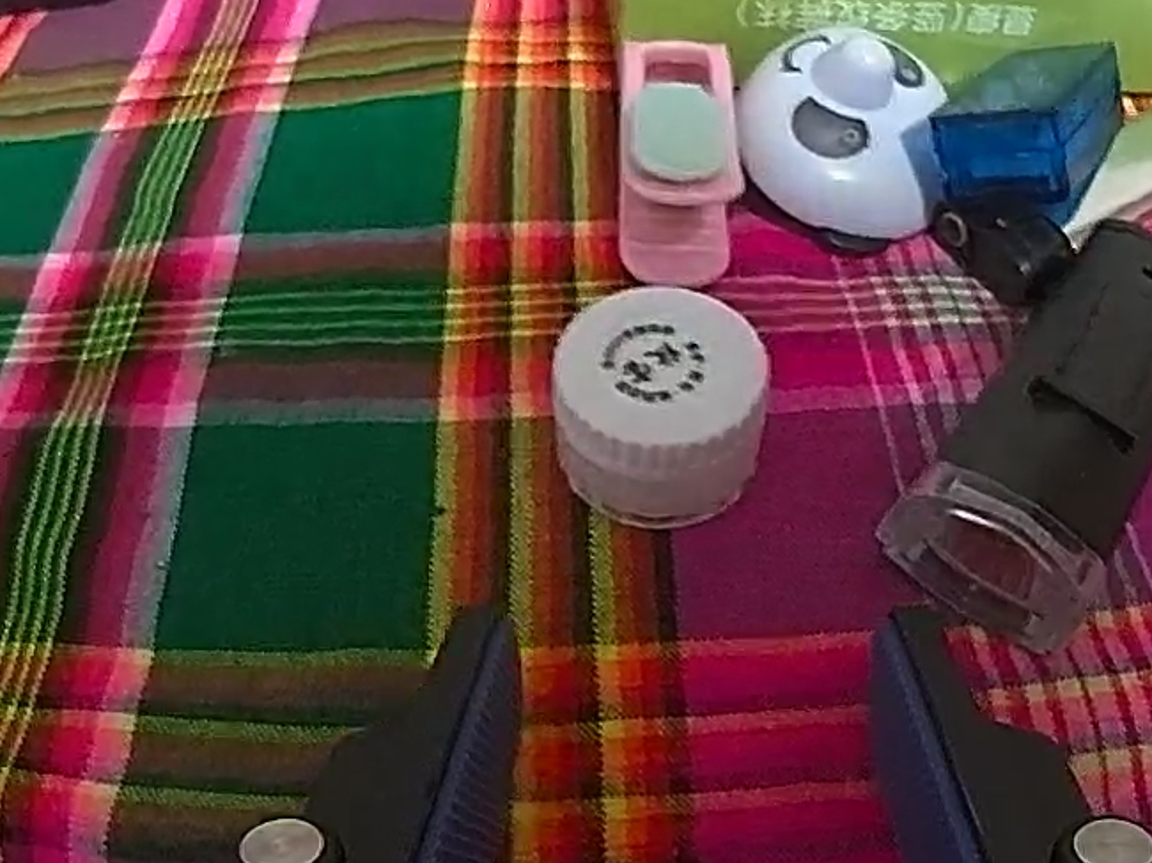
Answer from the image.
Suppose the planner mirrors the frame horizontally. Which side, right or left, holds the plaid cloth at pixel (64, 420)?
right
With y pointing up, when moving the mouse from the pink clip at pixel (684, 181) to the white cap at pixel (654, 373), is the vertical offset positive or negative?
negative
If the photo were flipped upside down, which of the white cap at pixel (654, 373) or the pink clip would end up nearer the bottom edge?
the pink clip
